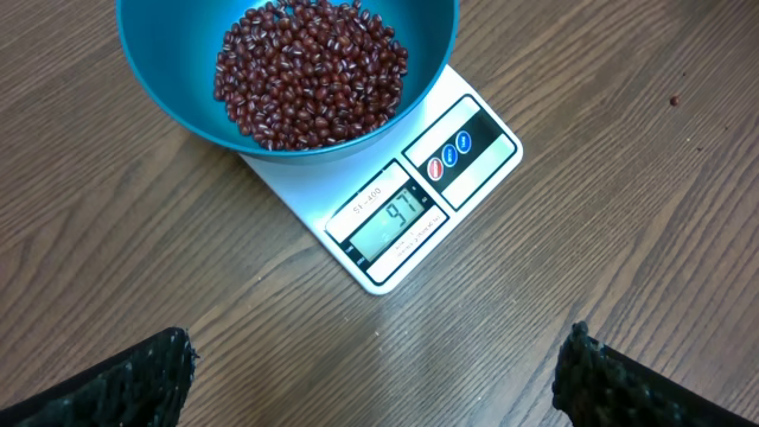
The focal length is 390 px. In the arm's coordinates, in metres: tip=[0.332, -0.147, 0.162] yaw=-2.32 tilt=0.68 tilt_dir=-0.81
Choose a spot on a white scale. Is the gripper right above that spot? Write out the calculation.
White scale: pixel (381, 202)
Spot straight below the gripper: (365, 319)
Offset right in the picture: about 0.008 m
Offset up in the picture: about 0.076 m
Picture right, in the arm's axes = (cos(yaw), sin(yaw)) = (cos(-2.32), sin(-2.32)) = (-0.681, -0.732)
Picture up, in the arm's axes = (-sin(yaw), cos(yaw)) = (0.732, -0.681)
Move = offset right * picture right + offset up * picture up = 0.008 * (-0.681, -0.732) + 0.076 * (0.732, -0.681) = (0.050, -0.058) m
New position = tip + move = (0.332, -0.147) + (0.050, -0.058) = (0.382, -0.205) m
Distance to move = sqrt(0.050^2 + (-0.058)^2) = 0.077 m
Lined up (within 0.02 m)? 0.077 >= 0.02, so no
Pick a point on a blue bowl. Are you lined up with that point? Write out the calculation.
Blue bowl: pixel (172, 30)
Spot straight below the gripper: (365, 319)
Offset right in the picture: about -0.113 m
Offset up in the picture: about 0.158 m
Picture right, in the arm's axes = (cos(yaw), sin(yaw)) = (cos(-2.32), sin(-2.32)) = (-0.681, -0.732)
Picture up, in the arm's axes = (-sin(yaw), cos(yaw)) = (0.732, -0.681)
Move = offset right * picture right + offset up * picture up = -0.113 * (-0.681, -0.732) + 0.158 * (0.732, -0.681) = (0.193, -0.025) m
New position = tip + move = (0.332, -0.147) + (0.193, -0.025) = (0.525, -0.172) m
Distance to move = sqrt(0.193^2 + (-0.025)^2) = 0.195 m
Lined up (within 0.02 m)? 0.195 >= 0.02, so no
